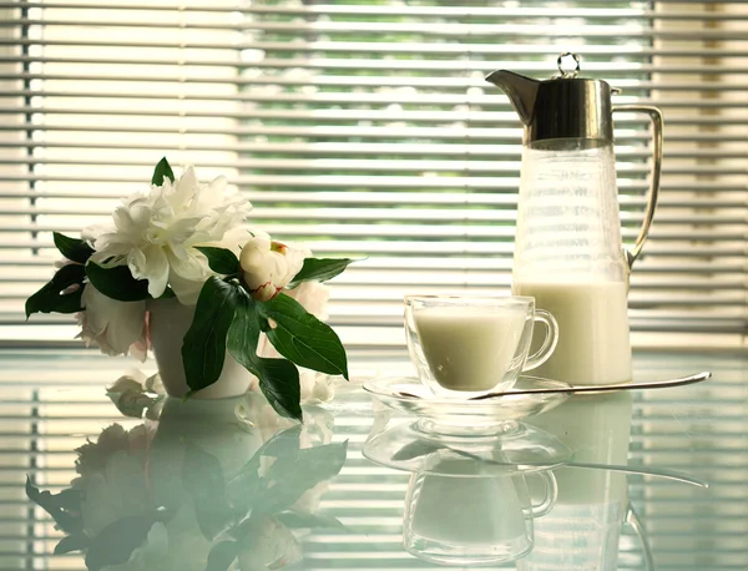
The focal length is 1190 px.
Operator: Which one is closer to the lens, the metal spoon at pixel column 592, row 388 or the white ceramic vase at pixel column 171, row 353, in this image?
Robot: metal spoon
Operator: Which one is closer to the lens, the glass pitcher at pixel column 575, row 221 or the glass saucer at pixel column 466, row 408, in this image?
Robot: glass saucer
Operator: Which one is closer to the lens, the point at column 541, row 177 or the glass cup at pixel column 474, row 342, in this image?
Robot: glass cup at pixel column 474, row 342
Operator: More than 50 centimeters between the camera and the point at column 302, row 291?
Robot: Yes
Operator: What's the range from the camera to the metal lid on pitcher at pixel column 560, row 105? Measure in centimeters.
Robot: 94.2
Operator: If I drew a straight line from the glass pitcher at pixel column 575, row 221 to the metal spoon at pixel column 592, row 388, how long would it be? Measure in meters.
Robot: 0.207
